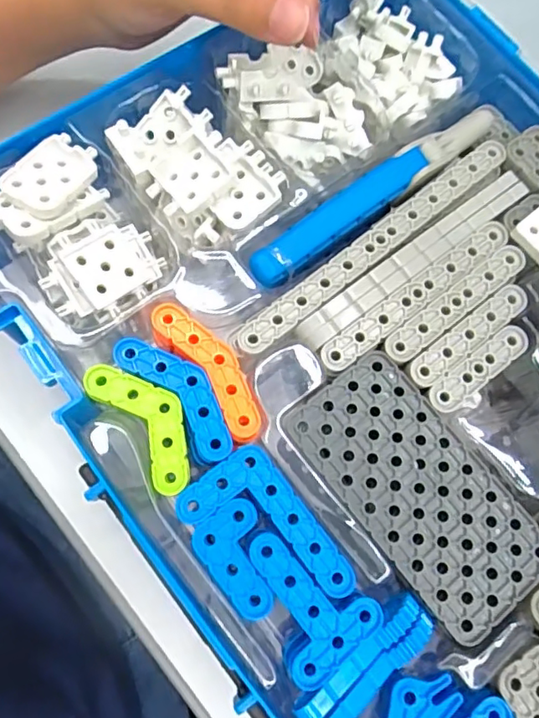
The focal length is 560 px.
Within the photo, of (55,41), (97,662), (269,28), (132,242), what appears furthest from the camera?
(97,662)

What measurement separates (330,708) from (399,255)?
16.7 centimetres

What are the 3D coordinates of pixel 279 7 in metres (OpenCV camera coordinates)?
(0.003, -0.122, 0.194)

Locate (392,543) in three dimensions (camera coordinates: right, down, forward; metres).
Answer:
(0.044, 0.066, 0.200)

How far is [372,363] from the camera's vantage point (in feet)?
0.713

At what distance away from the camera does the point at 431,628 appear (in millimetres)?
193

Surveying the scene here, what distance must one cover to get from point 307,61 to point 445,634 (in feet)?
0.789

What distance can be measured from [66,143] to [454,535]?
0.698ft

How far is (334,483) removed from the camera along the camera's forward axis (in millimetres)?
205

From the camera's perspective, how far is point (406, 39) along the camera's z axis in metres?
0.264

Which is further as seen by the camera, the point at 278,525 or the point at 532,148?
the point at 532,148

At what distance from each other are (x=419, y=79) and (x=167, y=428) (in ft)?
0.656

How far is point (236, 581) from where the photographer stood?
193 mm

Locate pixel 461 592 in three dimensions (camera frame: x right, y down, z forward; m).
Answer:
(0.068, 0.082, 0.197)

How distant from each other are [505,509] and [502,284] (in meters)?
0.089

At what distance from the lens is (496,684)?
190 mm

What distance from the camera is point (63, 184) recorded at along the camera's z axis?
0.723ft

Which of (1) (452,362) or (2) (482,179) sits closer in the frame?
(1) (452,362)

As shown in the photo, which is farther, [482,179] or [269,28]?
[482,179]

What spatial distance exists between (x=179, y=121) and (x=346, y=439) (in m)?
0.148

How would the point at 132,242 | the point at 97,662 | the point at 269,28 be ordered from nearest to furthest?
the point at 269,28, the point at 132,242, the point at 97,662

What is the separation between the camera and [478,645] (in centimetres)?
19.2

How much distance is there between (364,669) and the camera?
0.189 metres
